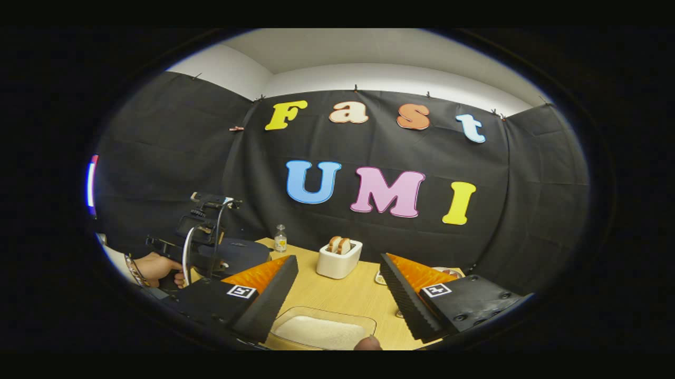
[INFO] viewer distance to the spot at 357,210: 83.0 cm
[INFO] the spot at 350,131 range from camera: 79.4 cm
[INFO] the spot at 243,204 camera depth: 96.3 cm
[INFO] the spot at 286,304 ↔ the spot at 243,204 distance: 82.9 cm
